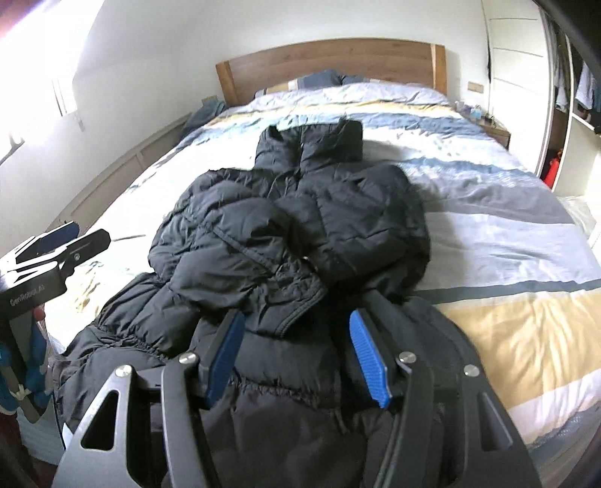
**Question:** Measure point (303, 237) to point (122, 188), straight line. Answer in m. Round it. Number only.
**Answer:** 1.64

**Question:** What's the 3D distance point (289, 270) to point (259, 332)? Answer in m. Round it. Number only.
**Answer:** 0.07

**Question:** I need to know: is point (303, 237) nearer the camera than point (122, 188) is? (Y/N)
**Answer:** Y

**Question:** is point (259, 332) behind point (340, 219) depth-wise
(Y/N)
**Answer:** N

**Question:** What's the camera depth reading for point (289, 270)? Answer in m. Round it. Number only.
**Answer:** 0.25

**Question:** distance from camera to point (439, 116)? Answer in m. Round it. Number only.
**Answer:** 0.88

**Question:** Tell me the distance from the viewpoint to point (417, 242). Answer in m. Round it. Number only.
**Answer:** 0.27

